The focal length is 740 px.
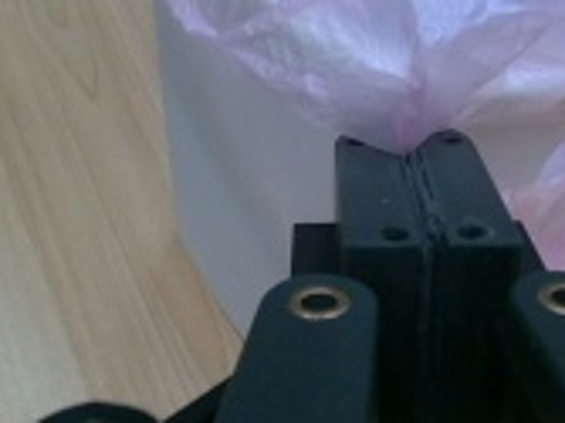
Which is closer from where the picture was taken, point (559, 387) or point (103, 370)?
point (559, 387)

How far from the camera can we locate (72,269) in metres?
0.266

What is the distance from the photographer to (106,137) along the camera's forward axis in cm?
30.2

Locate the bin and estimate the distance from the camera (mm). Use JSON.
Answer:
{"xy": [238, 174], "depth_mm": 191}

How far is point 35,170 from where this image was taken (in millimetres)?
289

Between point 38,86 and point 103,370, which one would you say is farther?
point 38,86

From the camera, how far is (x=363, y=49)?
0.348ft

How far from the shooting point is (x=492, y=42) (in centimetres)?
10.8

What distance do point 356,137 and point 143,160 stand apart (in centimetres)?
19.7

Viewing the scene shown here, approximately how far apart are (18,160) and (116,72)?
6.0 cm

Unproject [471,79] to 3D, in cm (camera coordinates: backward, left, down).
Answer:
(-10.8, -2.9, -2.0)

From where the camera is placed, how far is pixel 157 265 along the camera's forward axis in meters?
0.269

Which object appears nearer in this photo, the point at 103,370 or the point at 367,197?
the point at 367,197

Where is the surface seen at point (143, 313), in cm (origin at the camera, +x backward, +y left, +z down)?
(-25.8, 4.6, 3.4)

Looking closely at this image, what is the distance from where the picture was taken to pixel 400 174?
9.6cm

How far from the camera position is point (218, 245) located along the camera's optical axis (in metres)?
0.235

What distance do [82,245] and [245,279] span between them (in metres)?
0.078
